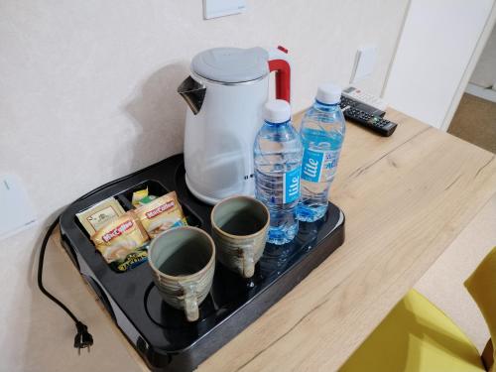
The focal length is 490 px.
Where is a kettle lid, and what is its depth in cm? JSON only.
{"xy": [231, 63], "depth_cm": 67.3}
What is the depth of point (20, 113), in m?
0.648
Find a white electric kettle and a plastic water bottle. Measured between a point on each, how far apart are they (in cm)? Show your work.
White electric kettle: pixel (227, 116), depth ≈ 67.6 cm
Plastic water bottle: pixel (279, 170), depth ≈ 67.9 cm
Difference across the image ≈ 10.2 cm
Depth difference = 67.9 − 67.6 = 0.3 cm
Total distance = √(difference across the image² + depth difference²) = √(10.2² + 0.3²) = 10.2 cm
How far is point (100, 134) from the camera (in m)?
0.736
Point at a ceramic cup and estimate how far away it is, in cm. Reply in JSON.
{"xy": [183, 267], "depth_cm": 64.3}
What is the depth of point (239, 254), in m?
0.623
